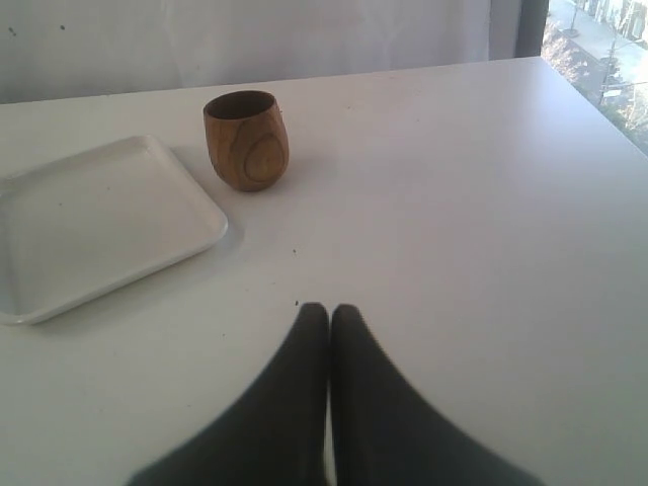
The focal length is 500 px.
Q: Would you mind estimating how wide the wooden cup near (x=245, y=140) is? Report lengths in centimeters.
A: Around 8 cm across.
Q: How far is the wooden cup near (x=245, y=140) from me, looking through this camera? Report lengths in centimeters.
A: Estimated at 47 cm.
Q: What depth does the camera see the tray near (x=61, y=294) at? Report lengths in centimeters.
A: Around 40 cm.
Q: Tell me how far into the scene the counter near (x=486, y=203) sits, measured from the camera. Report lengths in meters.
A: Its depth is about 0.44 m.
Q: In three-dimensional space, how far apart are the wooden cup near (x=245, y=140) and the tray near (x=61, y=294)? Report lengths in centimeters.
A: Estimated: 20 cm.
